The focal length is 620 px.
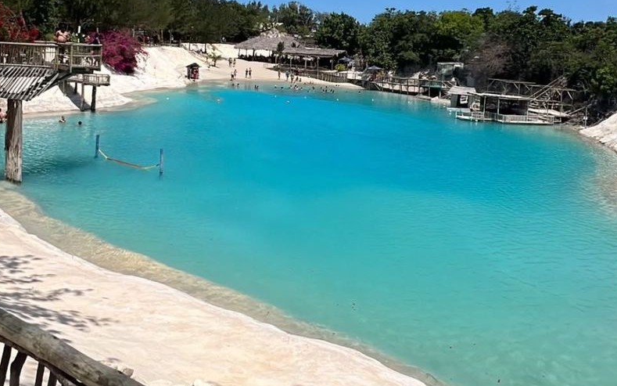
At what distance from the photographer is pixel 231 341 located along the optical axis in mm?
10273

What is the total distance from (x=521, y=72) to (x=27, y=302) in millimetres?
61202

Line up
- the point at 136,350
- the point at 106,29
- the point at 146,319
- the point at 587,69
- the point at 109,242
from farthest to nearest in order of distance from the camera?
the point at 106,29
the point at 587,69
the point at 109,242
the point at 146,319
the point at 136,350

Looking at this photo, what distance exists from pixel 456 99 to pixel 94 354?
202ft

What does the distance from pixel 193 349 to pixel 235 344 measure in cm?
71

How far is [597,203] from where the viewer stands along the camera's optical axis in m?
26.1

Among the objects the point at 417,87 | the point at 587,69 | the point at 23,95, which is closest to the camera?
the point at 23,95

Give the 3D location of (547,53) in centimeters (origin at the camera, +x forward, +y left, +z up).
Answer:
(5959, -2291, 1337)

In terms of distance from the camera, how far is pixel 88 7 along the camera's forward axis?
62.4m

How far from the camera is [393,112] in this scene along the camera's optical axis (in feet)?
195

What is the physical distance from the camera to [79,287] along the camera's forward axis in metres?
11.8

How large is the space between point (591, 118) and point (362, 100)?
24.7 metres

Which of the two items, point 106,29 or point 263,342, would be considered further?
point 106,29

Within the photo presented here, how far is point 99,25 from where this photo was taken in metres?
64.7

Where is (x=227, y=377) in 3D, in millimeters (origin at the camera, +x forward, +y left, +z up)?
(8932, 1165, -2668)

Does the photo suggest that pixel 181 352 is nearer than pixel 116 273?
Yes

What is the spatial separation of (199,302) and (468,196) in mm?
16793

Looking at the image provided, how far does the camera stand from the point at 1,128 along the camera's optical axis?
31.7 meters

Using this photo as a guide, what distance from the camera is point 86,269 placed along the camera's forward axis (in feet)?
43.7

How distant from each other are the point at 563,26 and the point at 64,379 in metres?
75.3

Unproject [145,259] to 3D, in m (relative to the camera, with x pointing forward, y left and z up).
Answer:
(15.59, 4.12, -1.68)

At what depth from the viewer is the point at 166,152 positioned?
31.2 meters

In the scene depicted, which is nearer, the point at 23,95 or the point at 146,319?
the point at 146,319
